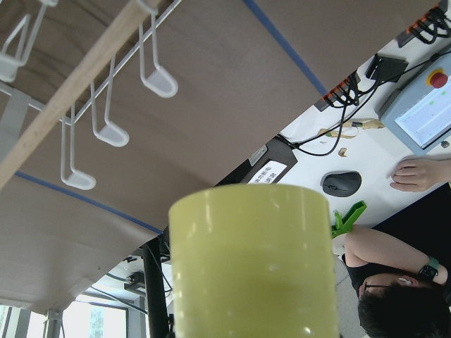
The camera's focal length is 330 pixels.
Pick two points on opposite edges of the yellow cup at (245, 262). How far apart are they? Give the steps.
Actual size ≈ 5.5 cm
Opposite edges: (172, 266), (333, 258)
Apparent size = sqrt((333 - 172)^2 + (266 - 258)^2) = 161 px
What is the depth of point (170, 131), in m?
0.488
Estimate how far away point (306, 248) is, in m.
0.101
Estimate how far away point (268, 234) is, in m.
0.096
